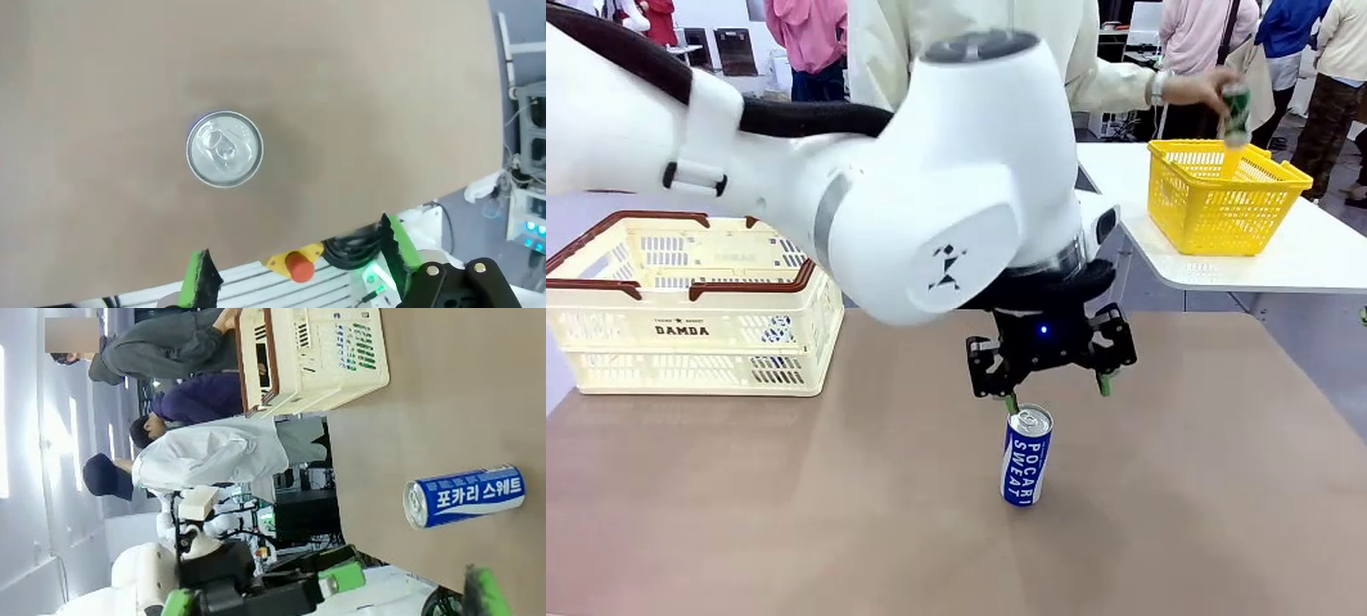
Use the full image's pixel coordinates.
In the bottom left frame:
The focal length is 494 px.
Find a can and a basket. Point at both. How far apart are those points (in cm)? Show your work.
Can: at (465, 496), depth: about 50.2 cm
Basket: at (311, 327), depth: about 78.9 cm
Difference in the image plane: about 30.7 cm
Depth difference = 78.9 - 50.2 = 28.7 cm
Distance = sqrt(difference in the image plane^2 + depth difference^2) = sqrt(30.7^2 + 28.7^2) = 42.0 cm
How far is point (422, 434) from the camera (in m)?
0.749
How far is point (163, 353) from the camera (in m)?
1.864
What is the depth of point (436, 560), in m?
0.746
